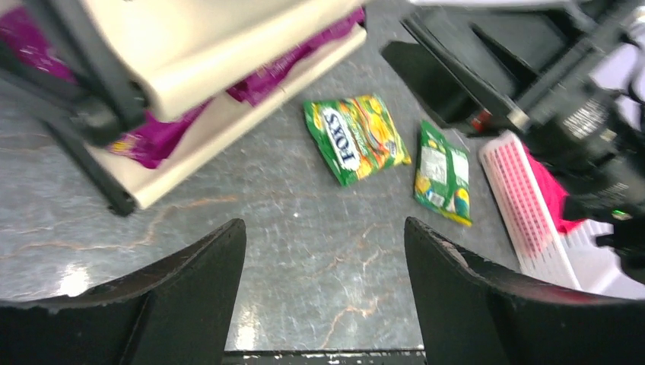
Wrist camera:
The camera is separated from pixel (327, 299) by 42cm.
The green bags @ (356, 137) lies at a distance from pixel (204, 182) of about 23cm.
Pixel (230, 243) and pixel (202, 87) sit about 9cm from each other.
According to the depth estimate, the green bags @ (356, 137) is 49cm from the camera.
